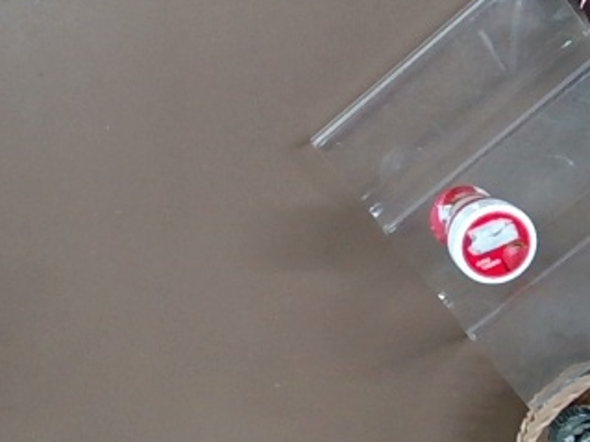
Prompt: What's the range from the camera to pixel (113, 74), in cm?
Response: around 60.0 cm

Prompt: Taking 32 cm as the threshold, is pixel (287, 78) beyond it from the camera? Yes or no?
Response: yes

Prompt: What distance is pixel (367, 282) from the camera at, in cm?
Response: around 64.4 cm

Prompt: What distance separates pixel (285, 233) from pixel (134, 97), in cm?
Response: around 17.2 cm

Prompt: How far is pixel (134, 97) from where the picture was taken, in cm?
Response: around 60.5 cm

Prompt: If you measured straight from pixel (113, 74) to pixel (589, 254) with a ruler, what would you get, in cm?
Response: around 41.7 cm

